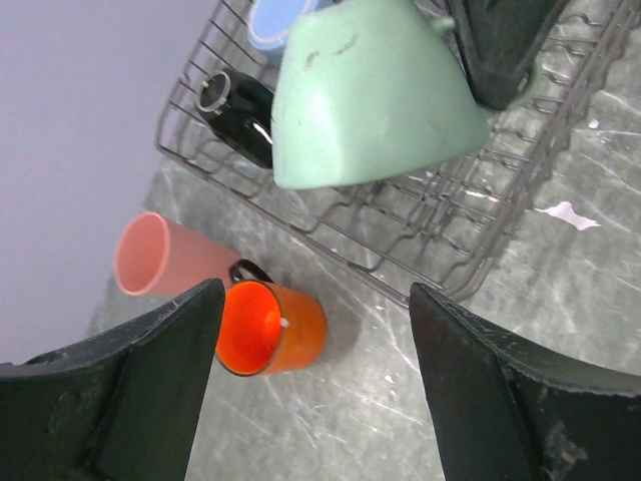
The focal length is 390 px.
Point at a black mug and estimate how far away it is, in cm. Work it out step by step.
Pixel: (232, 100)
Edge pixels: (225, 142), (264, 86)
Size in the image = sqrt((264 - 225)^2 + (142 - 86)^2) = 68 px
Real size ≈ 7.5 cm
Depth = focal length * real size / size in the image = 390 * 7.5 / 68 = 43.0 cm
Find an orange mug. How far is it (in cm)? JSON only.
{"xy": [261, 338], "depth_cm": 43.2}
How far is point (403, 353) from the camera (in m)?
0.37
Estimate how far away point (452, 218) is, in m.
0.37
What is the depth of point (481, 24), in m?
0.14
